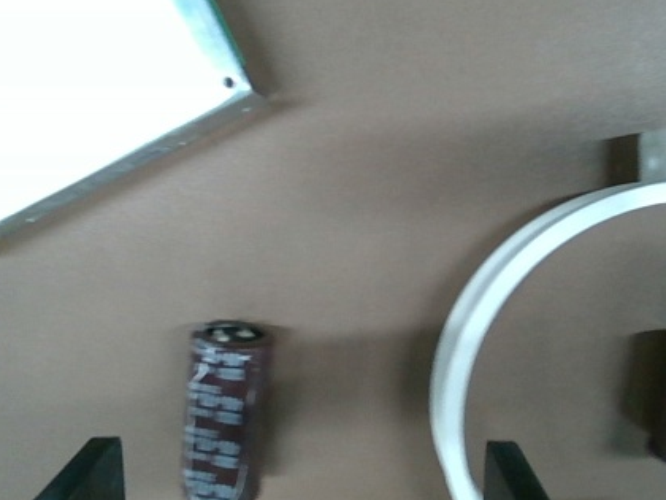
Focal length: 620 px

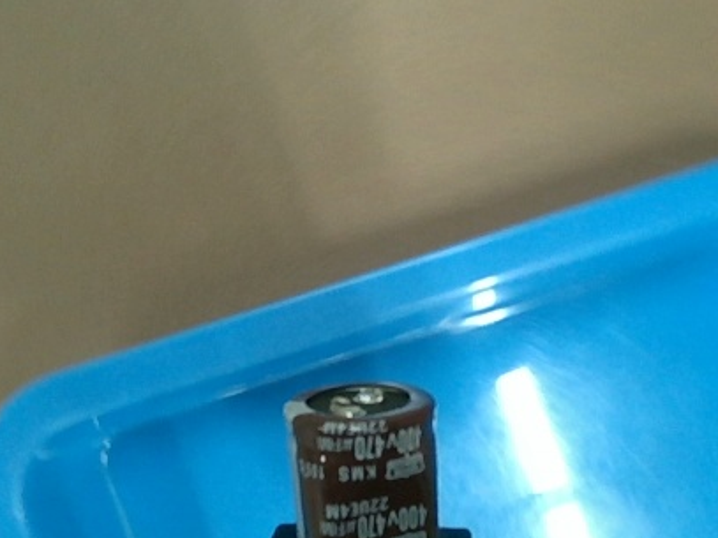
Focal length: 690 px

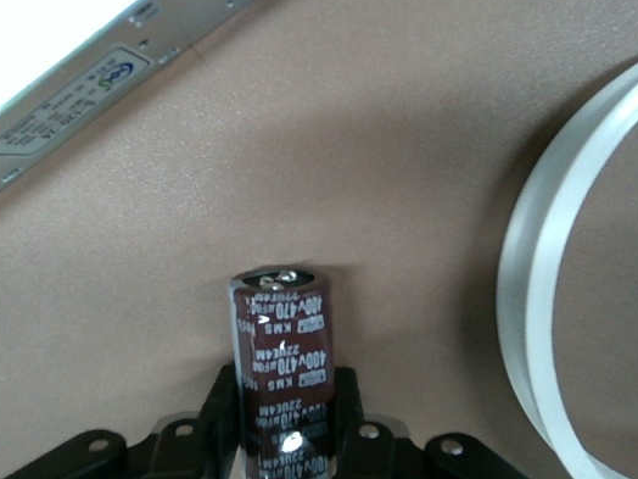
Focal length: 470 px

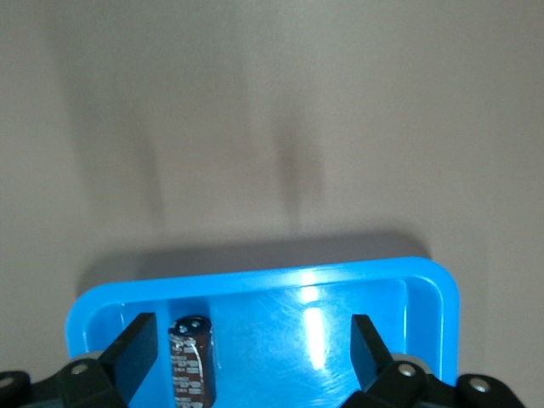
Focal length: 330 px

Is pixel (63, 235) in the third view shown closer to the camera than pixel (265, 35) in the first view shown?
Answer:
yes
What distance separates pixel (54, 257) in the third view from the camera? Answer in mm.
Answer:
156 mm
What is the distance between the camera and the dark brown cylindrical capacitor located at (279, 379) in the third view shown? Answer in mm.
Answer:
131 mm
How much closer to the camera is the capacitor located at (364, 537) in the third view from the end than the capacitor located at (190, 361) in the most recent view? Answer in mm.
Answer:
96 mm
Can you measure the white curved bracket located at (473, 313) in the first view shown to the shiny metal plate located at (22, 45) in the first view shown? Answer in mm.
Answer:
164 mm
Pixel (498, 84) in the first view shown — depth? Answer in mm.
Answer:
220 mm
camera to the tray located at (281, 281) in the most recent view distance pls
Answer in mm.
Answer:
211 mm
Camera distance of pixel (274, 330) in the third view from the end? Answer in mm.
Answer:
180 mm
